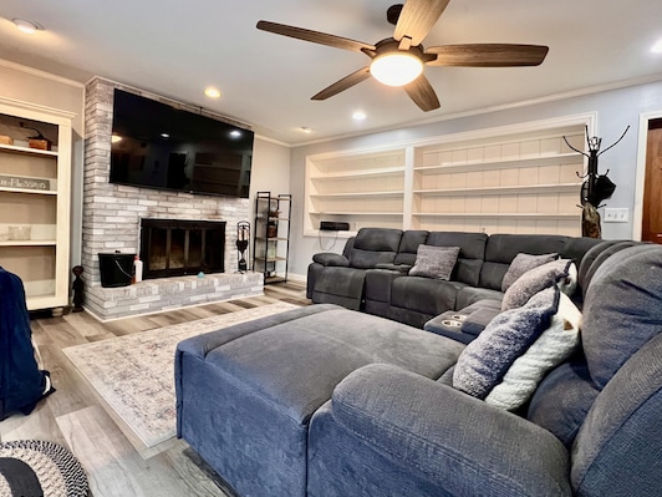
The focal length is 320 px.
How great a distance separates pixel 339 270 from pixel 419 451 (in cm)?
318

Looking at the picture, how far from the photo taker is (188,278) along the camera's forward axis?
429 centimetres

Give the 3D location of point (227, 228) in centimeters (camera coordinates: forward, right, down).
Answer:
(485, -151, -31)

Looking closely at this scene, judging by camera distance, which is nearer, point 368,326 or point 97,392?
point 368,326

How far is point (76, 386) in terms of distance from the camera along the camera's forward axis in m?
2.14

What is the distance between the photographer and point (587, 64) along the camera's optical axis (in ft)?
8.47

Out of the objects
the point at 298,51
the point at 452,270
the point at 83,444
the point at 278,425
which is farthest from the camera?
the point at 452,270

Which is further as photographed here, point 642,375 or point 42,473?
point 42,473

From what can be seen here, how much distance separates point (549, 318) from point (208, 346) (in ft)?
4.15

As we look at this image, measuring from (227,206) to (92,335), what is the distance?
237 centimetres

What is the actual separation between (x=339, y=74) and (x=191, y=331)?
279 cm

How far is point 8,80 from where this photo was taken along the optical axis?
326cm

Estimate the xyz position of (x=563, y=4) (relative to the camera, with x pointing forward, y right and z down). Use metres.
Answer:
(1.89, 1.48, -1.55)

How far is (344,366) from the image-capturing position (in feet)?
4.07

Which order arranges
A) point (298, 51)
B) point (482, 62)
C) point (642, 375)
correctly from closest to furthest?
1. point (642, 375)
2. point (482, 62)
3. point (298, 51)

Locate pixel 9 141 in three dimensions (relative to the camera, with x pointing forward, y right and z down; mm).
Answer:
(3192, -3024, -1023)

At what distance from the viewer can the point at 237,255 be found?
501 cm

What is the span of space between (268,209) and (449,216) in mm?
2862

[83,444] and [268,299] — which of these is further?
[268,299]

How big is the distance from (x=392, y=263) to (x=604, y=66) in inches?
109

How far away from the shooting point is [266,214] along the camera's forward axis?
5458mm

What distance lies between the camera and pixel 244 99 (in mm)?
3807

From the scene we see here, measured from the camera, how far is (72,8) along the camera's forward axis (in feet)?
7.45
